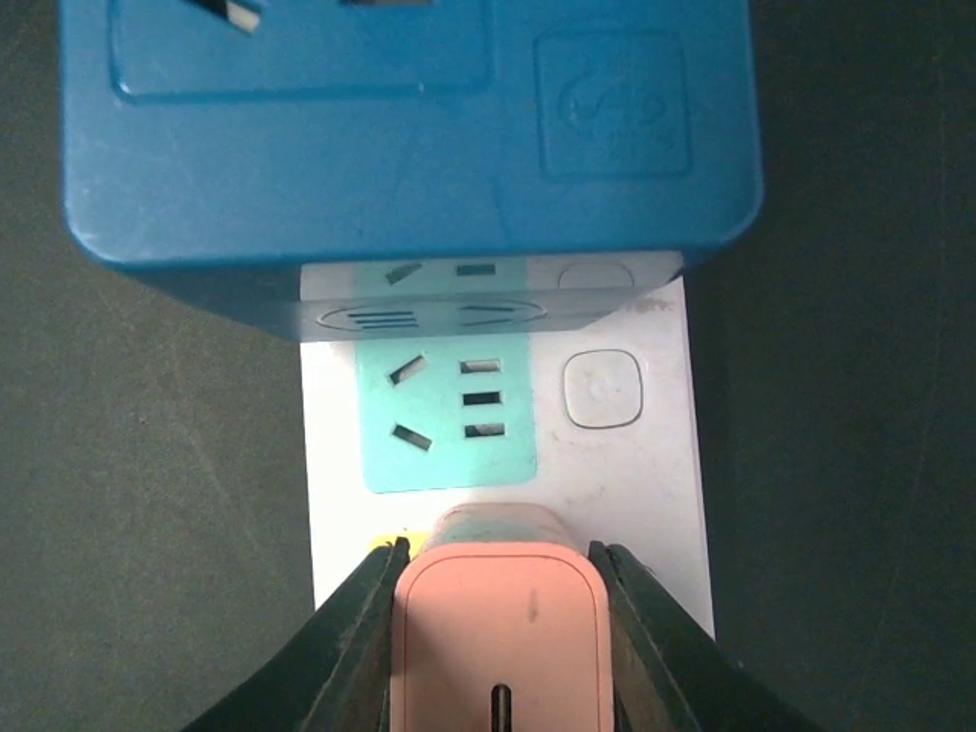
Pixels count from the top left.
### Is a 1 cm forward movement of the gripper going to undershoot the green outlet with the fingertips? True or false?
True.

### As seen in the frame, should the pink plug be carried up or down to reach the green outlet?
Up.

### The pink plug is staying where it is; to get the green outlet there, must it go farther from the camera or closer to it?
Closer.

